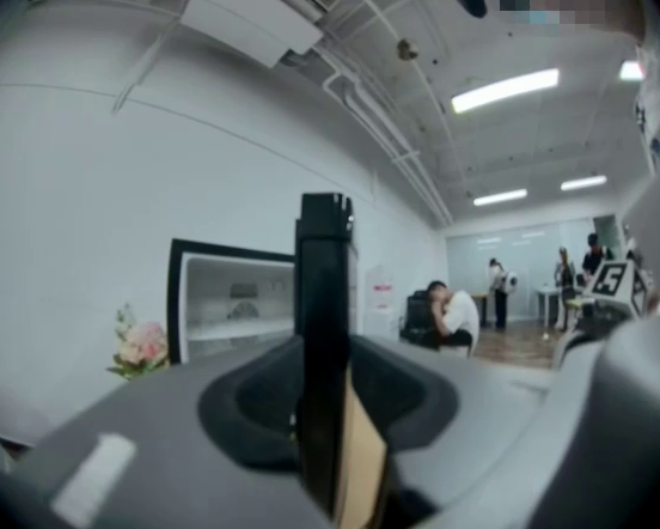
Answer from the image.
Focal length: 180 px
the surface at (x=478, y=193) or the surface at (x=384, y=157) nearer to camera
[A] the surface at (x=478, y=193)
[B] the surface at (x=384, y=157)
B
the surface at (x=299, y=133) or the surface at (x=452, y=230) nearer to camera
[A] the surface at (x=452, y=230)
[B] the surface at (x=299, y=133)
B
the surface at (x=483, y=265) or the surface at (x=242, y=226) nearer to camera
[A] the surface at (x=483, y=265)
[B] the surface at (x=242, y=226)
B
Say the depth of the surface at (x=428, y=164).
[A] 335 cm
[B] 524 cm
[C] 214 cm
A
Compute the norm of the vector from the surface at (x=478, y=193) to the surface at (x=428, y=164).
[A] 205 cm
[B] 118 cm
[C] 355 cm
[D] 68 cm
A
